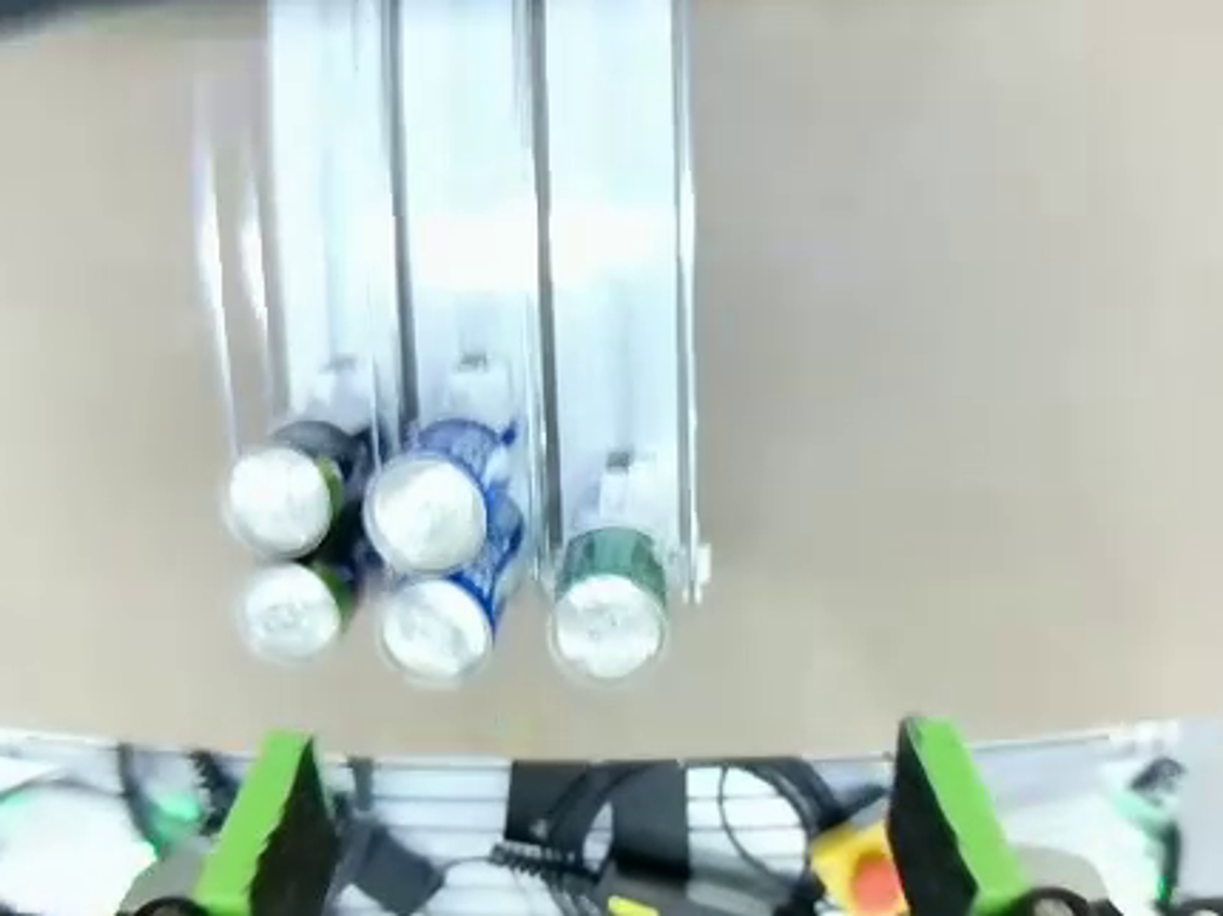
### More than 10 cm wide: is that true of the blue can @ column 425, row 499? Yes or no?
No

